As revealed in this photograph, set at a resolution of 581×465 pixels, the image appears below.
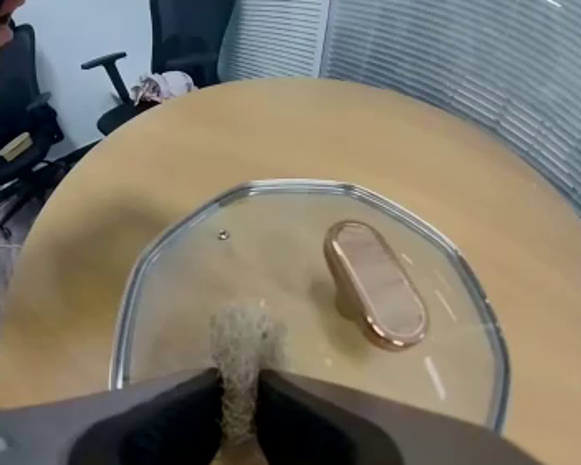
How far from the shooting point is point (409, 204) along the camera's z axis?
287 mm

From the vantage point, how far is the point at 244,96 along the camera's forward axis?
45.9 centimetres

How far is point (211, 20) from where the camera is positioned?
3.010 ft

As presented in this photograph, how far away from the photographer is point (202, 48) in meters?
0.996

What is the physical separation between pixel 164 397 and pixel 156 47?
5.178ft

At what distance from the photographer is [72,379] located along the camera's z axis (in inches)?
4.30

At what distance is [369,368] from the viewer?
0.155 meters

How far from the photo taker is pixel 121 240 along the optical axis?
191 mm

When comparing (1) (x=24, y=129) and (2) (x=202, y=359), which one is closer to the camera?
(2) (x=202, y=359)

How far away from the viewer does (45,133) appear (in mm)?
850

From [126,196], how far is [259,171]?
0.495 ft

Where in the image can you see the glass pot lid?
[292, 290]

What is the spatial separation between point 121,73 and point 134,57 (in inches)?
5.46

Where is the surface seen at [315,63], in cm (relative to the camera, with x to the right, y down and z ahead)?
(11.0, -62.9, 85.6)

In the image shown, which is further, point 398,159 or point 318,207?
point 398,159

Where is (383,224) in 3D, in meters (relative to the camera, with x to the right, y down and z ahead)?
(0.094, -0.009, 0.253)

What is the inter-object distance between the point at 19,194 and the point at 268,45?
178.2 cm

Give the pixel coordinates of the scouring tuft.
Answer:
(245, 340)

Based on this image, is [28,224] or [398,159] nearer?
[398,159]
